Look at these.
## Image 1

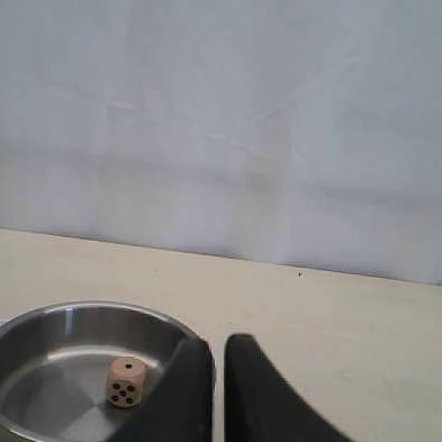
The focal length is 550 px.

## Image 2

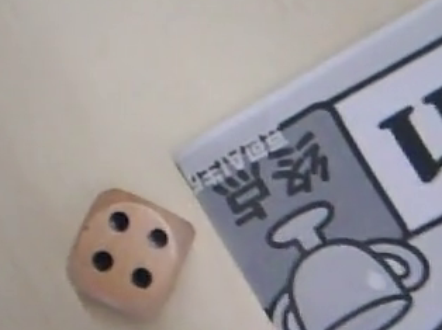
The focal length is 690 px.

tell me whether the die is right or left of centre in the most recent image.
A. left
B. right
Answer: A.
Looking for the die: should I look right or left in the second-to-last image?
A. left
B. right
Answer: A.
